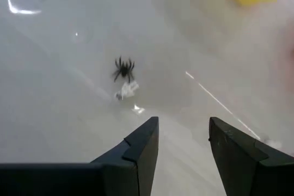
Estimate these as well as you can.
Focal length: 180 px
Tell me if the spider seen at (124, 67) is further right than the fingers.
No
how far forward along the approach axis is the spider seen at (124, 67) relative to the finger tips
0.137 m
